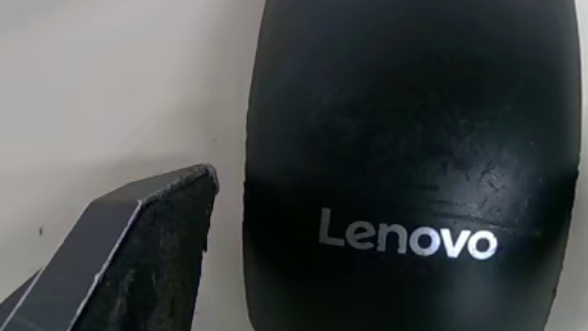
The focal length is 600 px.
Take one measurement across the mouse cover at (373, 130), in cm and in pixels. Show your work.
Physical size ≈ 5.7 cm
Opposite edges: (245, 126), (579, 137)
Size in pixels = sqrt((579 - 245)^2 + (137 - 126)^2) = 334 px
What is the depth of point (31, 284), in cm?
6.1
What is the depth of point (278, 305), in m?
0.093
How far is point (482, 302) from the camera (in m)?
0.089
